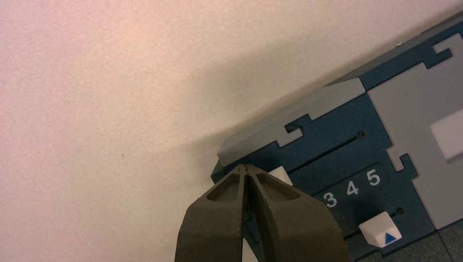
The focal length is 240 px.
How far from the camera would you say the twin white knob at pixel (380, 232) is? Approximately 13.5 centimeters
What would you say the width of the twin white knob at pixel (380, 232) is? Approximately 1.9 centimeters
